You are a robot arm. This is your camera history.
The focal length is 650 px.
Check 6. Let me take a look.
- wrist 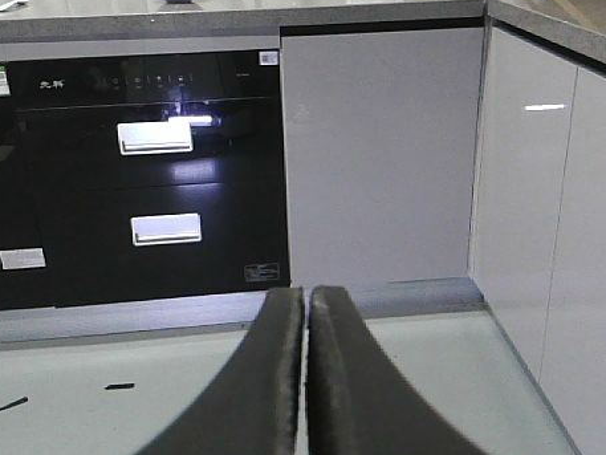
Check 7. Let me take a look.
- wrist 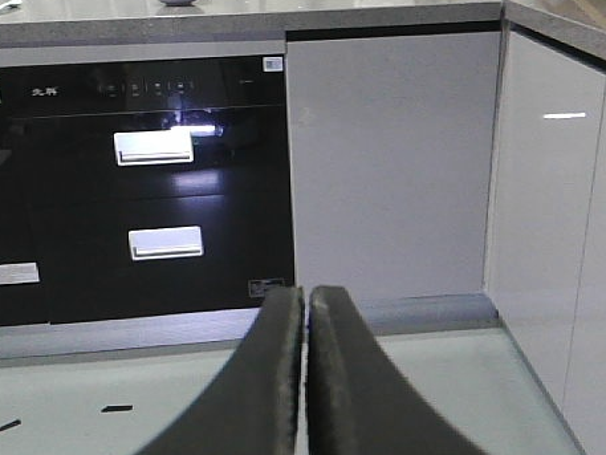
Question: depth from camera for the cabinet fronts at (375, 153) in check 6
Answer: 1.56 m.

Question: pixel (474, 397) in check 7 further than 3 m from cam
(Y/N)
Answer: N.

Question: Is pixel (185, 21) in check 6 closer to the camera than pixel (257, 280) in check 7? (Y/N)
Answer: Y.

